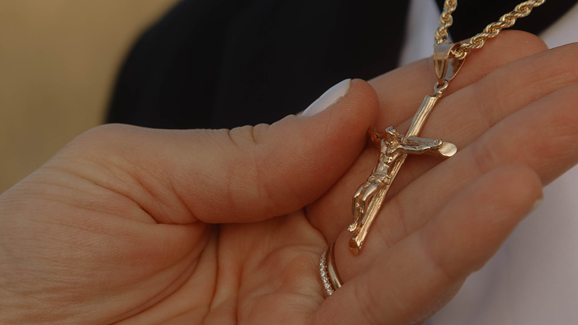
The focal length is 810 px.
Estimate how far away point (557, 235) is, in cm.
16.5
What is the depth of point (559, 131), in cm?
13.4
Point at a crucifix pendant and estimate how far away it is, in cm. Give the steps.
Position in the image: (400, 151)
Endpoints: (348, 248), (455, 43)
Span in the image = √((455 - 348)² + (248 - 43)²) = 231 px
Real span ≈ 4.6 cm
Depth = focal length × real span / span in the image = 810 × 4.6 / 231 = 16.1 cm
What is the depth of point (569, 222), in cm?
16.5
